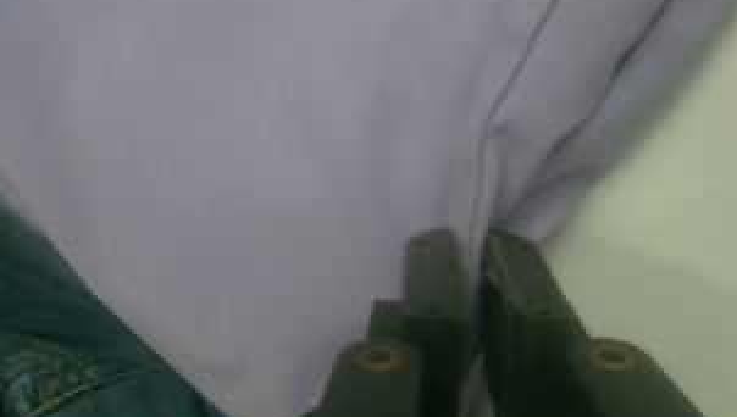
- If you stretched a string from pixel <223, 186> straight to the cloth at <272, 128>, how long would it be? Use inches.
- Approximately 0.7 inches.
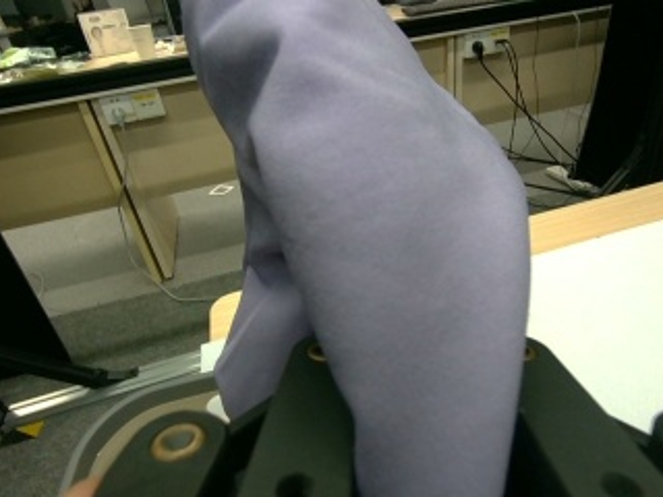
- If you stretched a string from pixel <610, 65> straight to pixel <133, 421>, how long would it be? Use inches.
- Approximately 60.0 inches.
